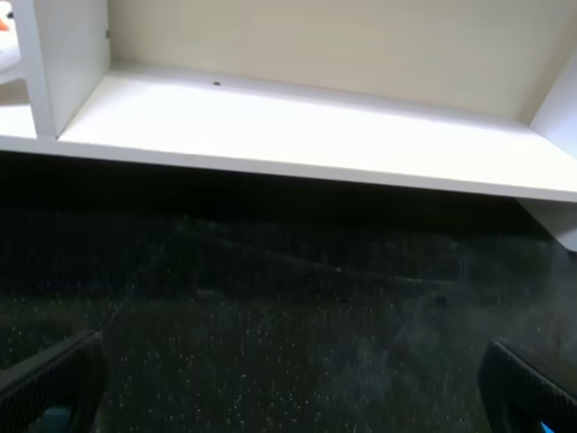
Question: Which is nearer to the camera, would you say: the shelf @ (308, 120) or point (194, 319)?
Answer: point (194, 319)

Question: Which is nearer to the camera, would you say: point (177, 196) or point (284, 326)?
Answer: point (284, 326)

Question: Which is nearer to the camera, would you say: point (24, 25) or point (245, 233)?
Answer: point (24, 25)

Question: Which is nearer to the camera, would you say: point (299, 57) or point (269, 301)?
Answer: point (269, 301)

